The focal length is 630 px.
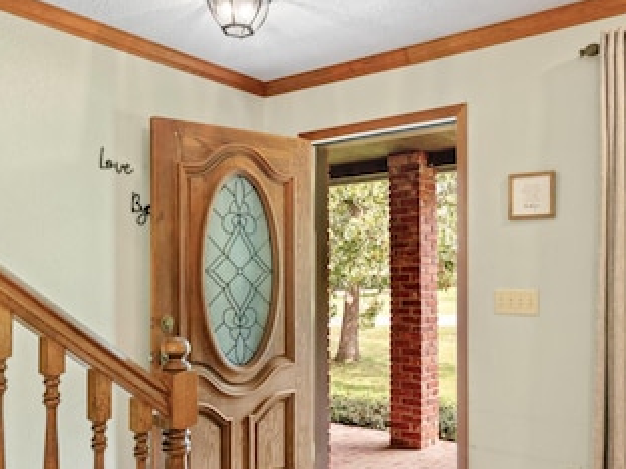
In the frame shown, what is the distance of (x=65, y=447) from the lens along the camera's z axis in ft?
9.38

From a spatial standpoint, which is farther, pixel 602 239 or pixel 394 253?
pixel 394 253

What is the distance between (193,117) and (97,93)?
591 mm

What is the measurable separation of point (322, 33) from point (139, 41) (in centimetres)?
92

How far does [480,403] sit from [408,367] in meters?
2.14

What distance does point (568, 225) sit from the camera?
286 cm

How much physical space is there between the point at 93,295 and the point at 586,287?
2.28 m

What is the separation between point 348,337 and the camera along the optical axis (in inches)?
314

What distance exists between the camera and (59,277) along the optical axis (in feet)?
9.54

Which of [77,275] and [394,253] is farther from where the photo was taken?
[394,253]

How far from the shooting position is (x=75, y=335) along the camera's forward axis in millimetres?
1554

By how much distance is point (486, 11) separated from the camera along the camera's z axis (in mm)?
2956

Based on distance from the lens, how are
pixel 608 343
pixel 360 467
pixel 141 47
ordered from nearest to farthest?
pixel 608 343
pixel 141 47
pixel 360 467

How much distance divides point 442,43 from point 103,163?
1.79 m

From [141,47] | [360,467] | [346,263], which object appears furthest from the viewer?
[346,263]

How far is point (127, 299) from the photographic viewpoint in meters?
3.18

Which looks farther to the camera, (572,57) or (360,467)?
(360,467)

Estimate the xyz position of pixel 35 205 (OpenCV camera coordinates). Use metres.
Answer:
(-1.22, -0.12, 2.85)

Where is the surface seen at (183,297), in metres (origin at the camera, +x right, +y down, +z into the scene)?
(-0.66, 0.33, 3.25)

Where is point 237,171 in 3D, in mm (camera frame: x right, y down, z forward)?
(-407, -337, 3510)

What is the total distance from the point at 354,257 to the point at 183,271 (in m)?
4.29

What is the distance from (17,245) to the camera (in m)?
2.77

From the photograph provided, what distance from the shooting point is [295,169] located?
375 centimetres
